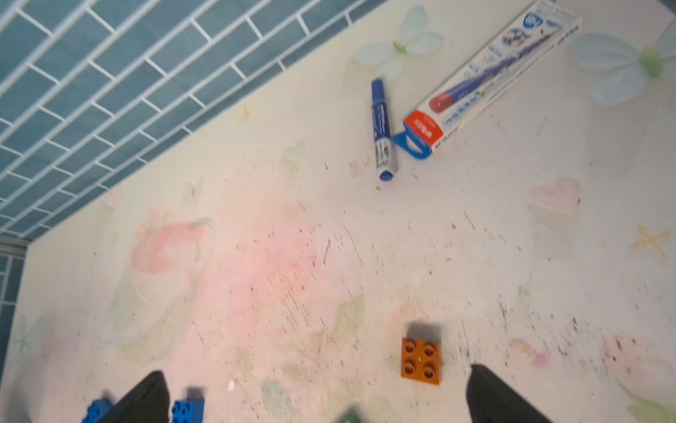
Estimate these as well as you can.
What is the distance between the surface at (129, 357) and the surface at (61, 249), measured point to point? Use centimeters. Estimated: 38.3 cm.
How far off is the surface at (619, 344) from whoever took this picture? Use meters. Depth: 0.248 m.
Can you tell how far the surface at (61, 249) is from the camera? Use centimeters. Looks like 63.0 cm.
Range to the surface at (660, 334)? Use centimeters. It's about 24.2 cm away.
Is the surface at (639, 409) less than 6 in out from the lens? no
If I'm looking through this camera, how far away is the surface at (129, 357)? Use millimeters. The depth is 439 mm.
